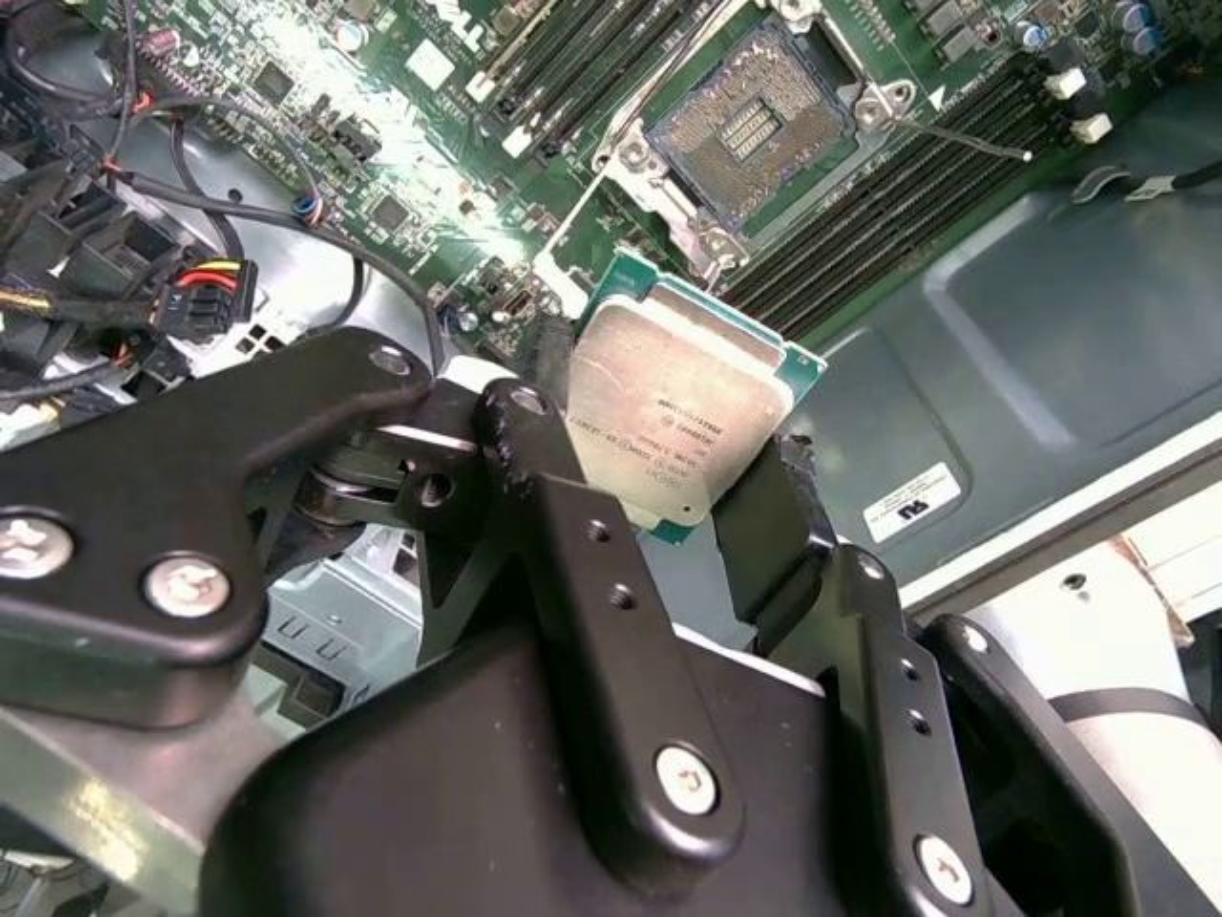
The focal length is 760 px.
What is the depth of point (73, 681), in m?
0.055
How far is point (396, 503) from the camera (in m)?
0.106
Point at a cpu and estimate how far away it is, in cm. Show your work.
Position in the image: (673, 426)
Endpoints: (571, 349), (755, 456)
Apparent size = sqrt((755 - 571)^2 + (456 - 349)^2) = 213 px
Actual size: about 4.2 cm
Depth = focal length * actual size / apparent size = 760 * 4.2 / 213 = 15.0 cm
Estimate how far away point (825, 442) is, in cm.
28.5
